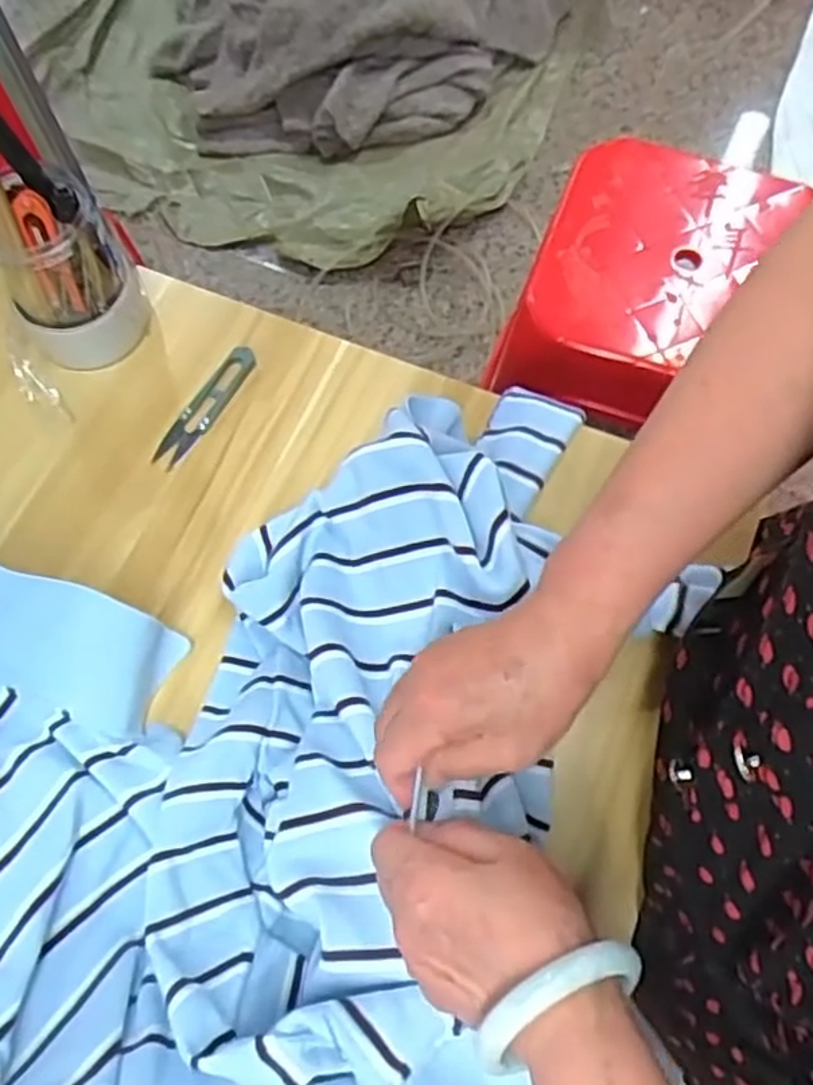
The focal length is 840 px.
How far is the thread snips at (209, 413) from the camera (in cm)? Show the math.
Endpoints: (249, 348), (157, 462)
Real size ≈ 10.3 cm
Size in pixels = √((249 − 157)² + (462 − 348)²) = 146 px
Depth = focal length × real size / size in pixels = 840 × 10.3 / 146 = 59.3 cm
